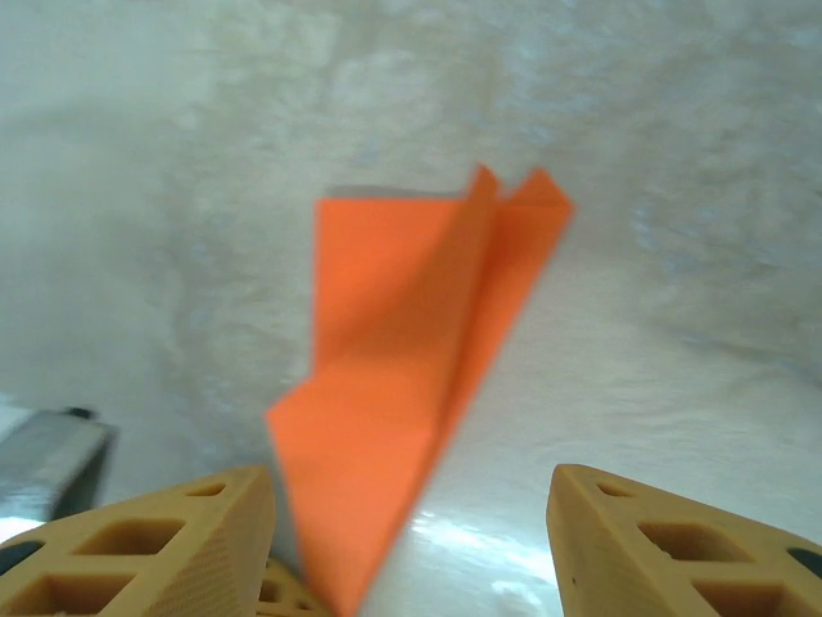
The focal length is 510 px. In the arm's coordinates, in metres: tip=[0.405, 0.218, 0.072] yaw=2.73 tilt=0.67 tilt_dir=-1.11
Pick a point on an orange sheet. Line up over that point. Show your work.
Orange sheet: pixel (427, 279)
Spot straight below the gripper: (519, 415)
Gap right in the image ≈ -0.028 m
Gap up in the image ≈ 0.039 m
Image right, in the arm's axes = (cos(yaw), sin(yaw)) = (cos(2.73), sin(2.73)) = (-0.916, 0.400)
Image up, in the arm's axes = (-sin(yaw), cos(yaw)) = (-0.400, -0.916)
Move = gap right * image right + gap up * image up = -0.028 * (-0.916, 0.400) + 0.039 * (-0.400, -0.916) = (0.010, -0.047) m
New position = tip + move = (0.405, 0.218) + (0.010, -0.047) = (0.415, 0.171) m
Distance to move = sqrt(0.010^2 + (-0.047)^2) = 0.048 m
Lined up already (within 0.02 m)? 0.048 >= 0.02, so no
